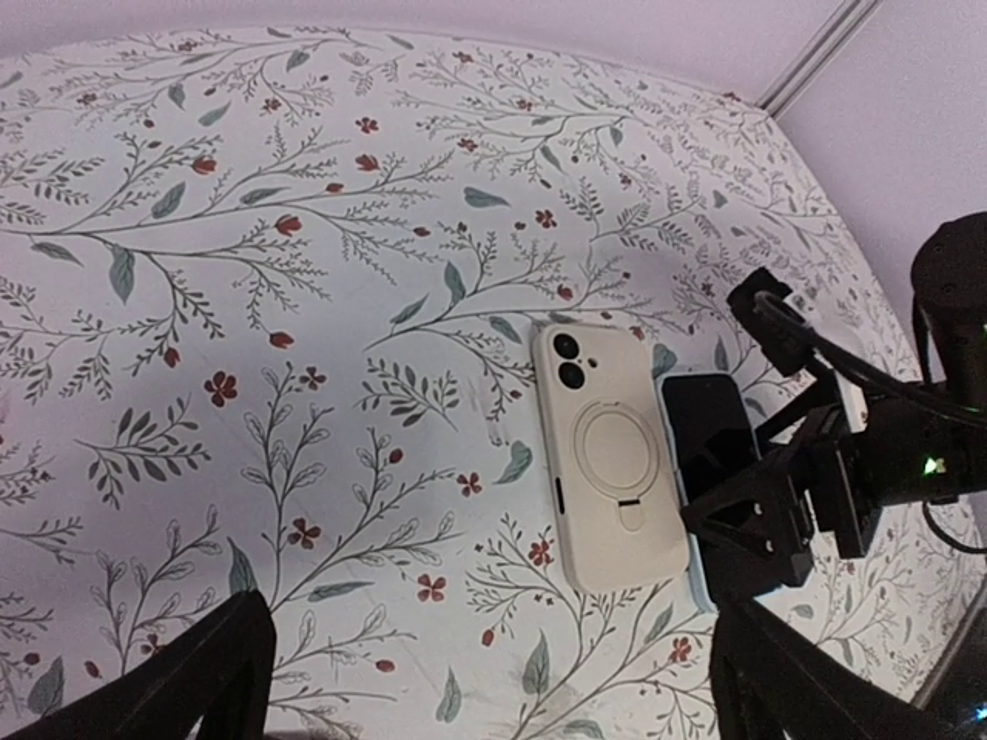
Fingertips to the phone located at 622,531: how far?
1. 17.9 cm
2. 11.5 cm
1. 17.9 cm
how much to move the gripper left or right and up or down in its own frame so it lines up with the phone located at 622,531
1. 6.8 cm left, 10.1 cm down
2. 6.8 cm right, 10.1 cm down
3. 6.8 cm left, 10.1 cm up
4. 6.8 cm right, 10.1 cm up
2. 6.8 cm right, 10.1 cm down
